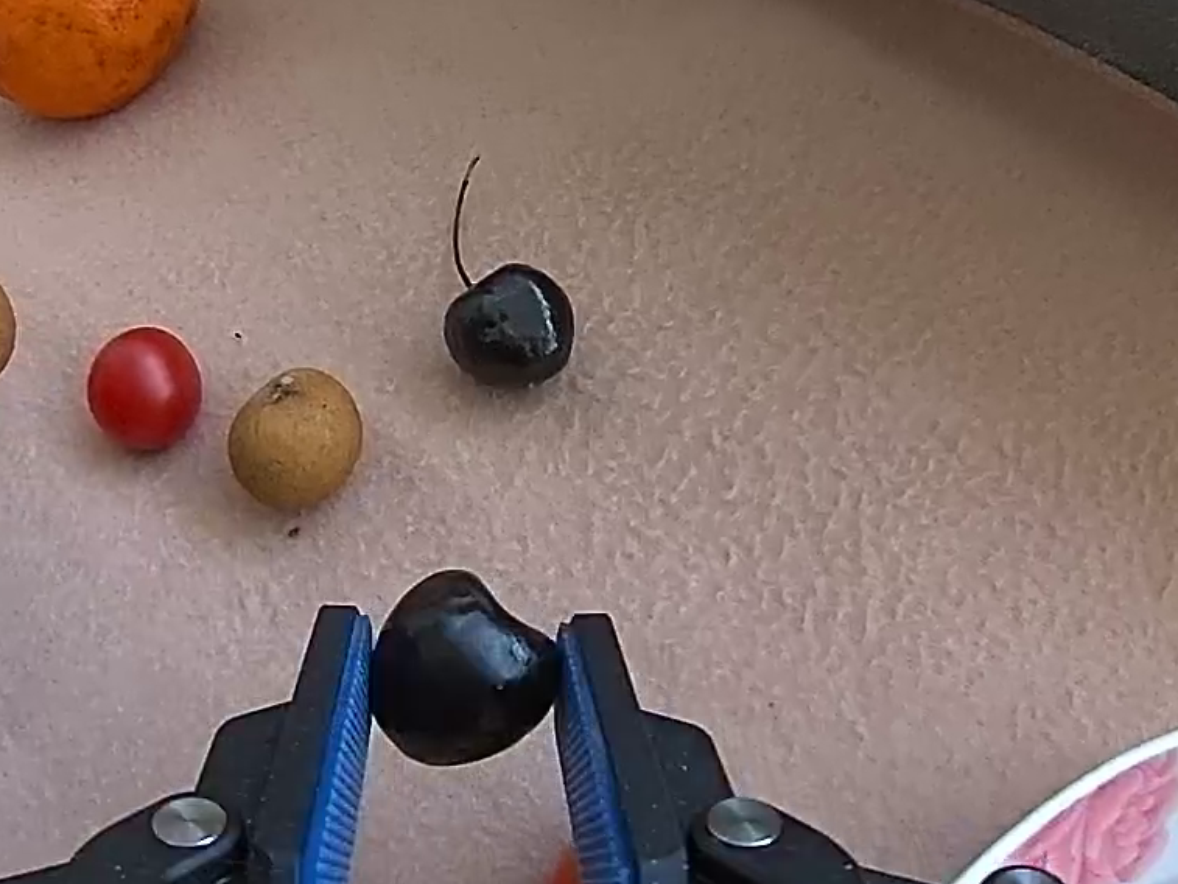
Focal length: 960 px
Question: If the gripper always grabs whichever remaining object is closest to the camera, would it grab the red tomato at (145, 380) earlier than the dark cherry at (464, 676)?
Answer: no

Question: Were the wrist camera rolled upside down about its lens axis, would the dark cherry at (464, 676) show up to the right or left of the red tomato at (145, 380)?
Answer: left

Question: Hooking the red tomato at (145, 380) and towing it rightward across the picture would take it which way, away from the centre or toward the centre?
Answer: toward the centre

